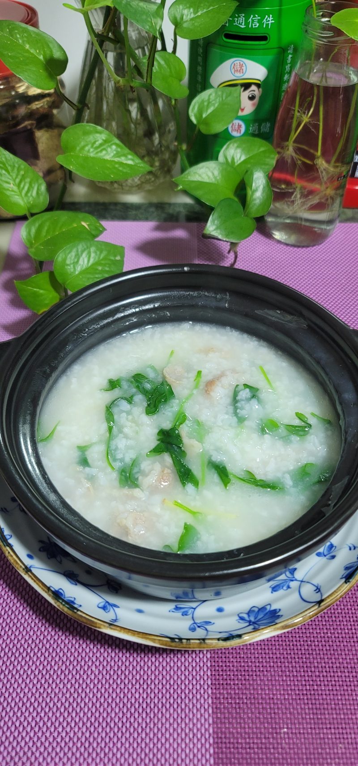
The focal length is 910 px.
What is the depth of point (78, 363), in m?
0.604
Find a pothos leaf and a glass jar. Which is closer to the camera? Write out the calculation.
Pothos leaf: pixel (98, 154), depth ≈ 63.4 cm
Glass jar: pixel (132, 109), depth ≈ 73.4 cm
Comparison: 63.4 < 73.4
Closer: pothos leaf
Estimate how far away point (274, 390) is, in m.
0.593
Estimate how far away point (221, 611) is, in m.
0.502
